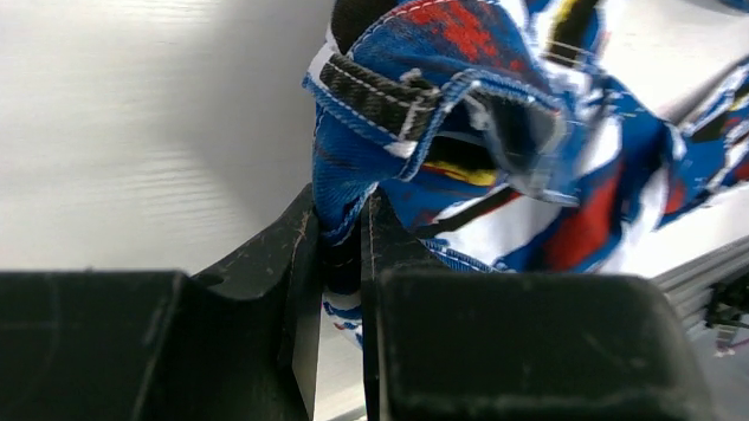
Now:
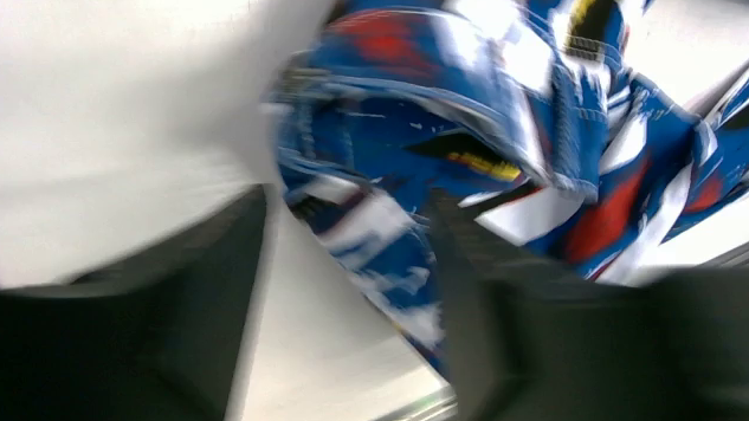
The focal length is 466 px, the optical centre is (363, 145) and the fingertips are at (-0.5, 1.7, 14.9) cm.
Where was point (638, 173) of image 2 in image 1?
[614, 177]
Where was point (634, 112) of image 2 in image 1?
[606, 115]
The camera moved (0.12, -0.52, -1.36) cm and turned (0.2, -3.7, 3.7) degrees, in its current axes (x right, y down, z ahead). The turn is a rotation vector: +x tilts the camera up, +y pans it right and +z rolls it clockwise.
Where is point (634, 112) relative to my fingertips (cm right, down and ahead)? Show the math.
Same point in image 1: (606, 115)
Lens distortion: too large to triangulate
Depth ~ 30.6 cm
Right of the camera ~ 18.0 cm
Down from the camera ~ -2.1 cm
From the fingertips = (right, down, depth) - fingertips = (18.0, -2.1, 30.6) - (-0.5, 1.7, 14.9) = (18.5, -3.8, 15.7) cm
Would the fingertips close on that exact spot? no
